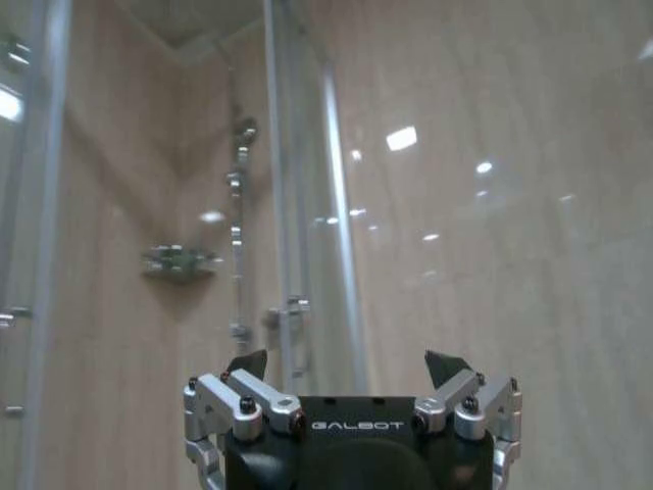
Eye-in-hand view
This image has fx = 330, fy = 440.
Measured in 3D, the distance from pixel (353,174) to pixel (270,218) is 31.5 centimeters.
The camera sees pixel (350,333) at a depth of 96.4 centimeters.
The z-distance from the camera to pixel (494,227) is 91.3 centimeters.
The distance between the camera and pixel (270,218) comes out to 118.1 centimeters.
